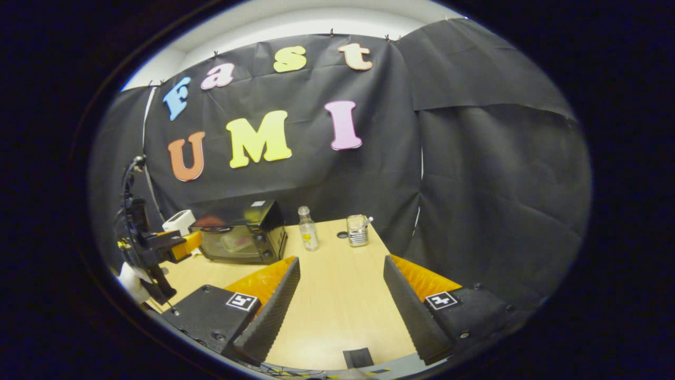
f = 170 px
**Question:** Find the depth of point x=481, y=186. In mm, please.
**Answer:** That's 540 mm.

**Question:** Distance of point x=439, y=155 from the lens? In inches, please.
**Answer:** It's roughly 30.1 in from the lens.

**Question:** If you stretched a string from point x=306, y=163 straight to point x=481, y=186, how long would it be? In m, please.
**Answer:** About 0.856 m apart.

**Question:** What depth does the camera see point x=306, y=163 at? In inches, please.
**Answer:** The depth is 32.7 in.

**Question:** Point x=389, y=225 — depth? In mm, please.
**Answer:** I'd say 986 mm.

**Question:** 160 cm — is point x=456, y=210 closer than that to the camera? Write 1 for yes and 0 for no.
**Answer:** 1

